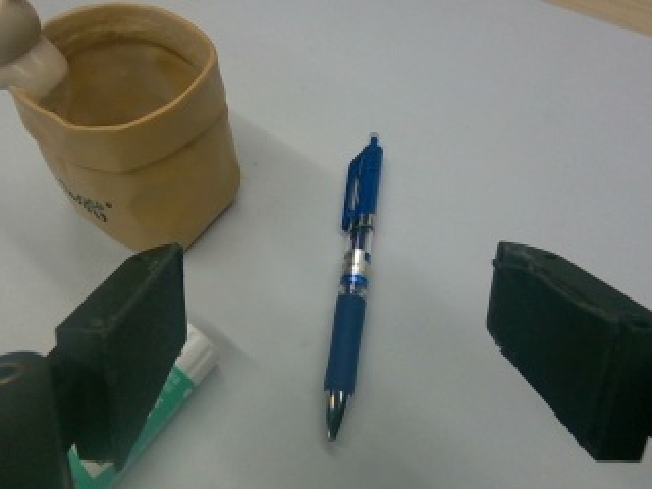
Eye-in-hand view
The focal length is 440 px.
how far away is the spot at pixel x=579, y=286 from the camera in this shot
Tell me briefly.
Its depth is about 7.8 cm.
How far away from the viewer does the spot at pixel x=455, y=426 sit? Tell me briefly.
It's 16.1 cm away.
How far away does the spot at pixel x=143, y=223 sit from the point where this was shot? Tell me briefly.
16.9 cm, roughly.
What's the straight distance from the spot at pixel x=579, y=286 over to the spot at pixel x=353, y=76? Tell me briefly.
That's roughly 22.1 cm.
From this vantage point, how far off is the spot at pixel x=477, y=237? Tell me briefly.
I'd say 20.6 cm.
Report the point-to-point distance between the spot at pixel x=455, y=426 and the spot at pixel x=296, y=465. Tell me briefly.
It comes to 5.8 cm.
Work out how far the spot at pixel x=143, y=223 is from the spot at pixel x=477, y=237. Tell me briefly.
I get 14.5 cm.
